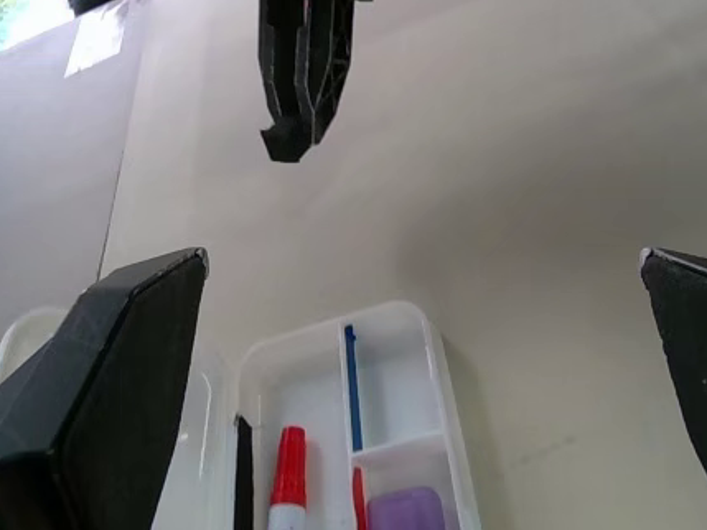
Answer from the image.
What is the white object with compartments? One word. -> Tray
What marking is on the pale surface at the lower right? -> There is a faint dark smudge on it.
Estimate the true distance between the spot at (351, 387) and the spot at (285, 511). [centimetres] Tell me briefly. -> Around 5 centimeters.
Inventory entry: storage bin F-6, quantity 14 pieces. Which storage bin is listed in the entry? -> The listed storage bin is F-6.
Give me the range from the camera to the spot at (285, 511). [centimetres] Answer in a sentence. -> The depth is 24 centimeters.
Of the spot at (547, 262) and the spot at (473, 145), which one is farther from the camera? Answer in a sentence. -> It would be the spot at (473, 145).
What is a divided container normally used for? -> It is used to keep small items sorted and separate.
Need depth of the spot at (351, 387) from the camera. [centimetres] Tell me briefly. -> About 26 centimeters.
